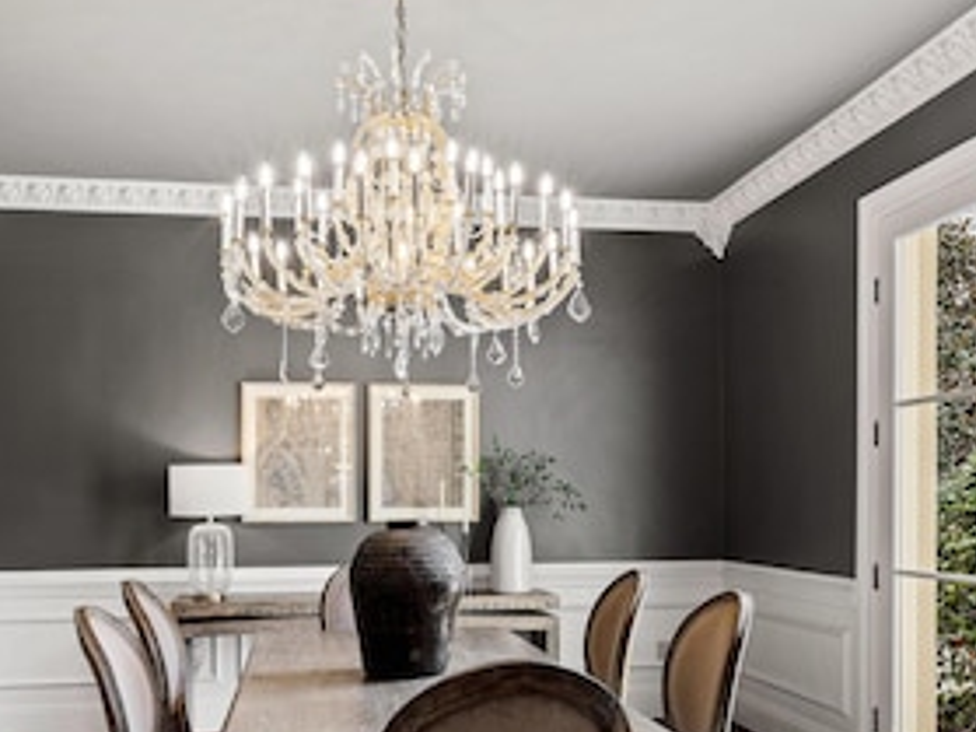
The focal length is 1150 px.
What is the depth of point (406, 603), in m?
2.883
